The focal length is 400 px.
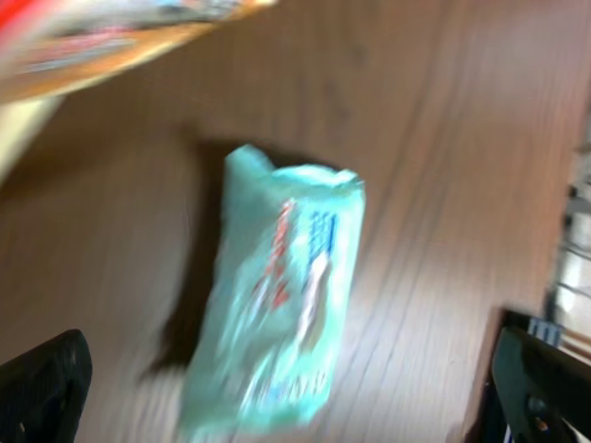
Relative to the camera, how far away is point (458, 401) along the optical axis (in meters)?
0.295

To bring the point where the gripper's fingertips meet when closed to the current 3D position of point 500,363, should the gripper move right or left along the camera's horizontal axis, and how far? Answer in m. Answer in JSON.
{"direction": "right", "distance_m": 0.049}

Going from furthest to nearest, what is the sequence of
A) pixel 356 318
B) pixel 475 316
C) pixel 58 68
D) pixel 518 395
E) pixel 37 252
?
pixel 475 316 > pixel 356 318 > pixel 37 252 > pixel 58 68 > pixel 518 395

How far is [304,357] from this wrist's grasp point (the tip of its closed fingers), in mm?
88

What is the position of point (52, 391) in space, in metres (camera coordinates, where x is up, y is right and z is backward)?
(-0.033, -0.046, -0.075)

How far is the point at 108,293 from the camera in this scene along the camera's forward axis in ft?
0.529

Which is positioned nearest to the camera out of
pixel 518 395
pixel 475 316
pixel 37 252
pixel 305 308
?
pixel 518 395

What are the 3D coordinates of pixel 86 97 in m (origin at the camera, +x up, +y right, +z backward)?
(0.048, -0.082, -0.153)

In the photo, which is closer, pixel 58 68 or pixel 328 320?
pixel 58 68

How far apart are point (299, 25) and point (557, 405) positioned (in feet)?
0.634

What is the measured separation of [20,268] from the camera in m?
0.144

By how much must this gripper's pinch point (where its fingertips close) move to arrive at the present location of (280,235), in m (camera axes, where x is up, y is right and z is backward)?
(0.028, -0.004, -0.073)

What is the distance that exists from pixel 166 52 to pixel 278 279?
0.356 feet

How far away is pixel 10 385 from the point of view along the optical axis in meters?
0.069

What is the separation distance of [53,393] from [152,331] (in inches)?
3.88

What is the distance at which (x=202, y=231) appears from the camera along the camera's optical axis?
18.2 cm

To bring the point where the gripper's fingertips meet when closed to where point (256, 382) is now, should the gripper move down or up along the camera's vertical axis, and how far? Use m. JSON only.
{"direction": "down", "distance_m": 0.033}

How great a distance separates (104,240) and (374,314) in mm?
159

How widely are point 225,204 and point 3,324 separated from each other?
0.319 feet

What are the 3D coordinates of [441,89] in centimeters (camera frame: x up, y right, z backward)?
(8.8, 9.6, -26.5)

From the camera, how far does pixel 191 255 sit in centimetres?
17.9

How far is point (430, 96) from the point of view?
0.260 metres

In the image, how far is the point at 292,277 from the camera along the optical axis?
17.3cm

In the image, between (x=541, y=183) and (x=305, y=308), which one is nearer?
(x=305, y=308)

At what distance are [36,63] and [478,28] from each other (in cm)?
28.5

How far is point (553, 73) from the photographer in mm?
342

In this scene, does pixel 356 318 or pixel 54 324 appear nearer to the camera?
pixel 54 324
